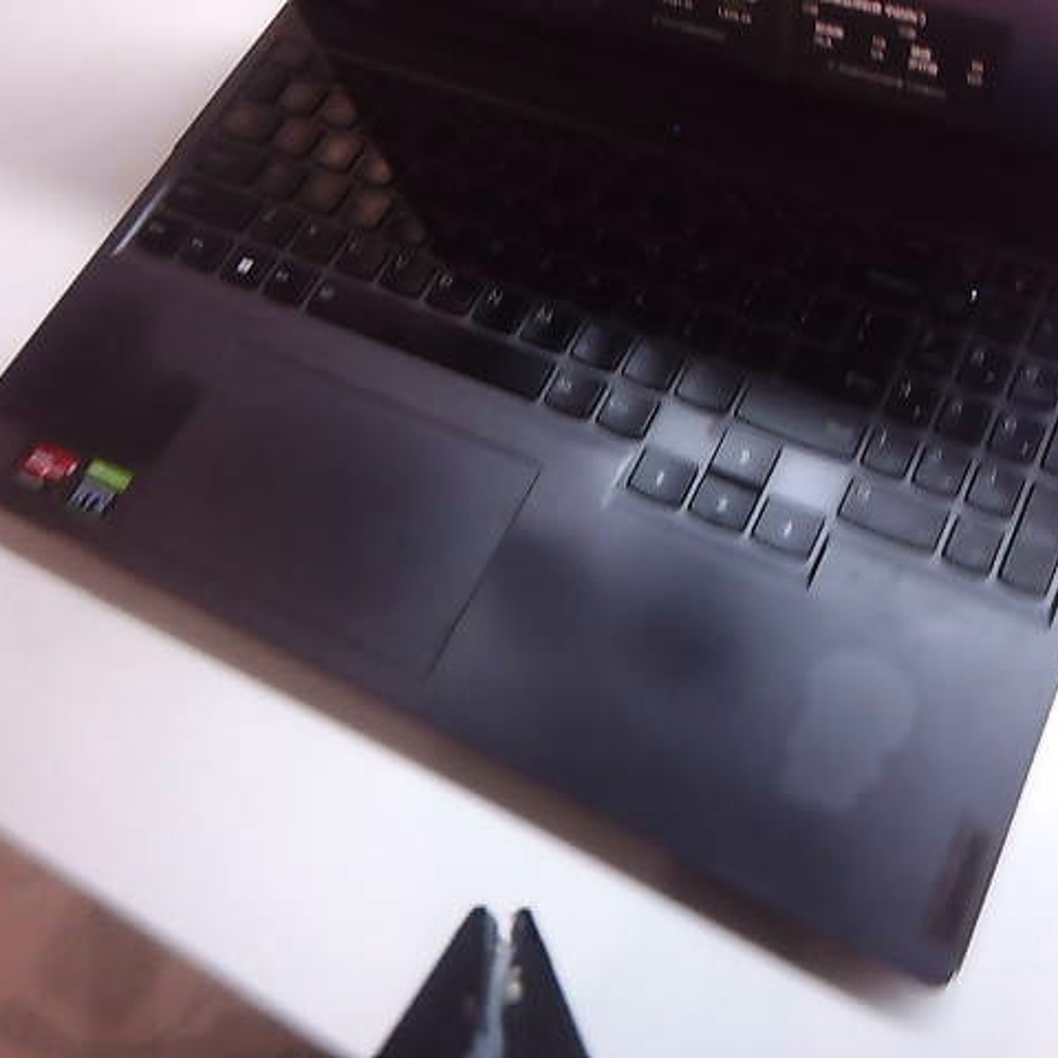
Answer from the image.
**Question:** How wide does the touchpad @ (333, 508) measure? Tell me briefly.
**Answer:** Roughly 3.1 inches.

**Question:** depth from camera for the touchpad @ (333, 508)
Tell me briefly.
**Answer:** Around 12.5 inches.

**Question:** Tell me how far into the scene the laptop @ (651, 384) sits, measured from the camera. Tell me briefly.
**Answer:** Approximately 12.6 inches.

